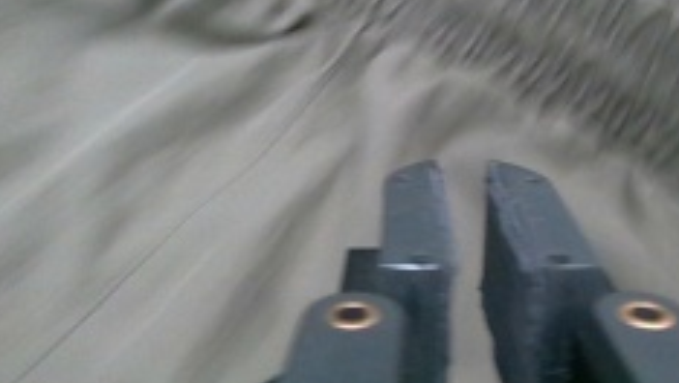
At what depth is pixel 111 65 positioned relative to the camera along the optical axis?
24.0cm

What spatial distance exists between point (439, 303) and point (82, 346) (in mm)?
131

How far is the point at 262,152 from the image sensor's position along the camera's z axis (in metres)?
0.213

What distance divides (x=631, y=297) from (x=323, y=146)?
0.151 m

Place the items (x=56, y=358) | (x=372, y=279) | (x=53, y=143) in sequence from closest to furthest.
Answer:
(x=372, y=279) → (x=56, y=358) → (x=53, y=143)

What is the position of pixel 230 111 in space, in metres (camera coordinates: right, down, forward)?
(-0.037, -0.028, 0.224)

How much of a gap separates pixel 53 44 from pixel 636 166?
216mm

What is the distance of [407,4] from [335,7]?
0.097ft

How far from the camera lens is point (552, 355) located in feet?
0.249

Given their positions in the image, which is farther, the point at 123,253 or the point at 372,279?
the point at 123,253

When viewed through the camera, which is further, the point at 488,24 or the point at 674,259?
the point at 488,24

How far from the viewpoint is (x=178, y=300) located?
0.185 m

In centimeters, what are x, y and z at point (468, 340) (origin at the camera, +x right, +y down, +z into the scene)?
(3.6, 4.1, 17.2)

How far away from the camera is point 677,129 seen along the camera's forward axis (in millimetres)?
196

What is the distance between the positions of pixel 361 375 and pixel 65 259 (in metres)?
0.156

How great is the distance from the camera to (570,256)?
0.076 metres

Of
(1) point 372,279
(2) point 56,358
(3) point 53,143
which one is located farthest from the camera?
(3) point 53,143

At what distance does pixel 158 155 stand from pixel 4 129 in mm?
55

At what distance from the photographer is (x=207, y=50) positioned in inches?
9.50

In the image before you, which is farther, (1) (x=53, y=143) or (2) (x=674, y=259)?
(1) (x=53, y=143)

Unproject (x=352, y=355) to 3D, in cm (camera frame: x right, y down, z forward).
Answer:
(0.2, 1.7, 6.5)

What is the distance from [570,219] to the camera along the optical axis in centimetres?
8.5

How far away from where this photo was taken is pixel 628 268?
0.179 m
